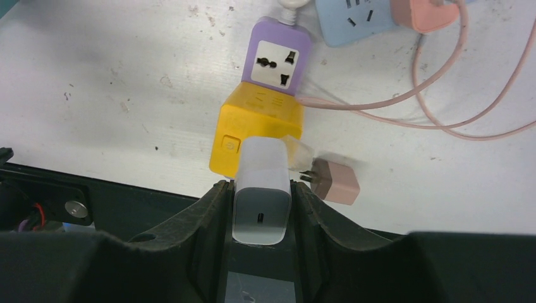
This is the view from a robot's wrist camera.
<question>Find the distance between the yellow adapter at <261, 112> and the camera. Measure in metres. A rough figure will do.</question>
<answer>Around 0.19 m.</answer>
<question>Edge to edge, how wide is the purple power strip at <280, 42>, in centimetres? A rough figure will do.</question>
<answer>5 cm wide.</answer>
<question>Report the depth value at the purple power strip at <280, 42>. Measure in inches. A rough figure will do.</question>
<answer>The purple power strip at <280, 42> sits about 9 in away.</answer>
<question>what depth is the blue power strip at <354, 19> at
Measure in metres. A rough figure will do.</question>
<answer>Roughly 0.21 m.</answer>
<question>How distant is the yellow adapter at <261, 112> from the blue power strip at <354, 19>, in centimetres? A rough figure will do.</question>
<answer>About 10 cm.</answer>
